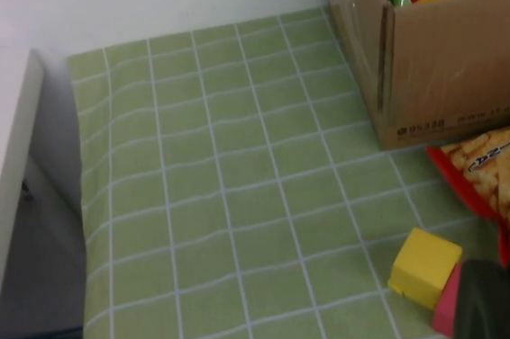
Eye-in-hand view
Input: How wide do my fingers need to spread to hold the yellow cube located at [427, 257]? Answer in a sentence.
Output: For the yellow cube located at [427, 257], the width is 1.4 in.
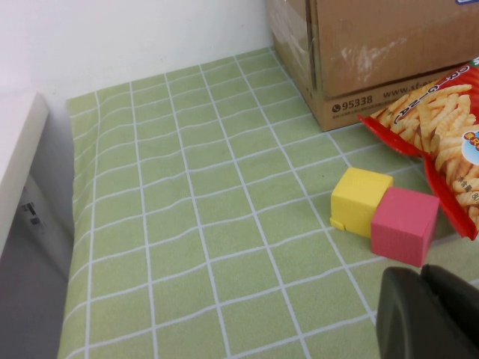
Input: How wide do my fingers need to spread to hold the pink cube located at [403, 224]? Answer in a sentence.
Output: For the pink cube located at [403, 224], the width is 1.7 in.
